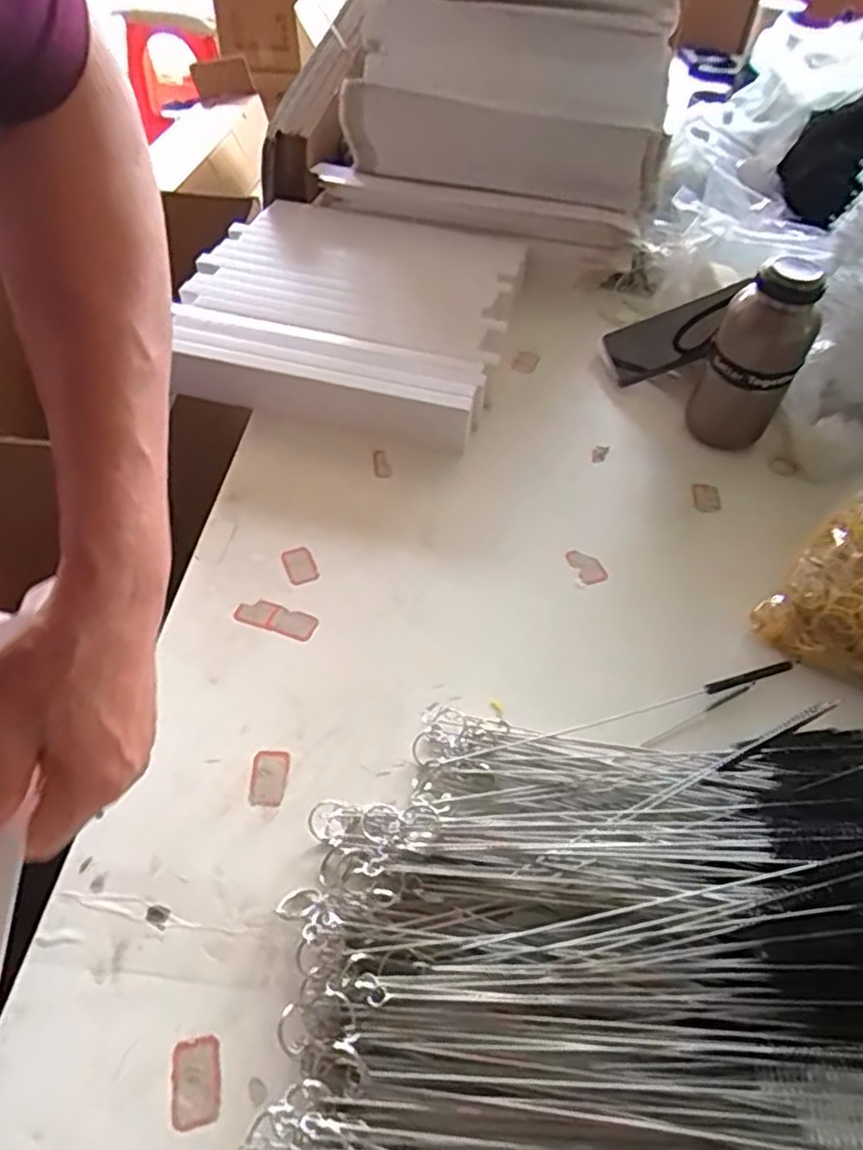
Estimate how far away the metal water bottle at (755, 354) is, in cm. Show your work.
Opposite edges: (804, 260), (707, 447)
Physical size: about 19.0 cm
Apparent size = sqrt((804 - 707)^2 + (447 - 260)^2) = 211 px
Focal length: about 690 px
Depth = focal length * physical size / apparent size = 690 * 19.0 / 211 = 62.1 cm
